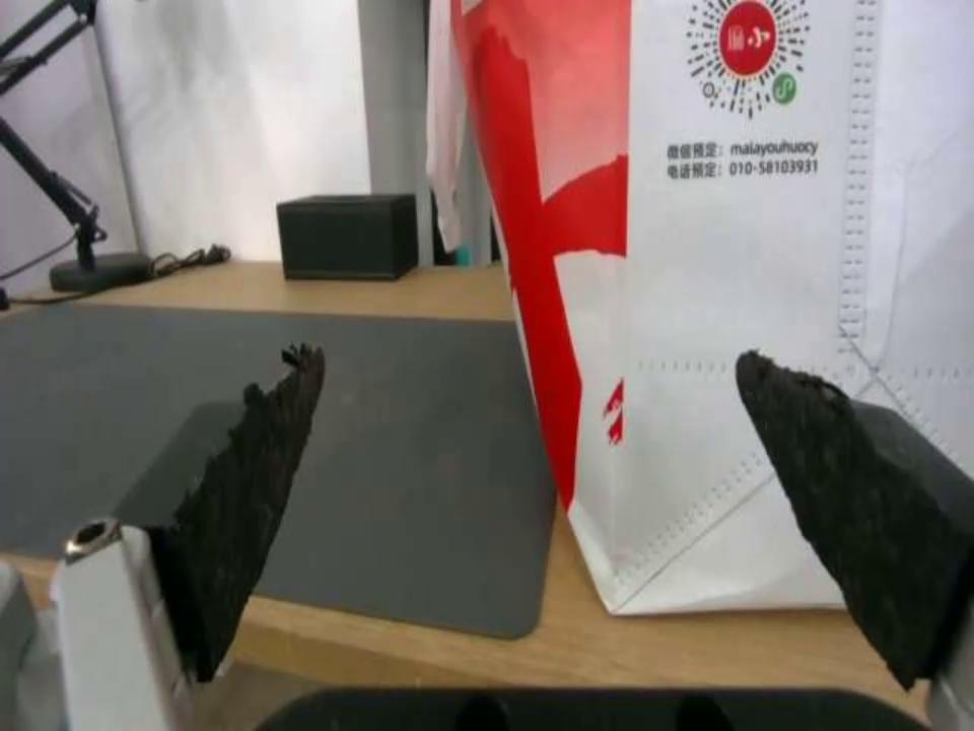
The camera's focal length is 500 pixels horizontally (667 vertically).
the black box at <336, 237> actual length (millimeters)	223
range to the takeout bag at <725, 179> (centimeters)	21.3
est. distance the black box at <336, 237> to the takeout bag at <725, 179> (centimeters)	68.6
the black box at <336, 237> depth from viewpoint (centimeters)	79.5
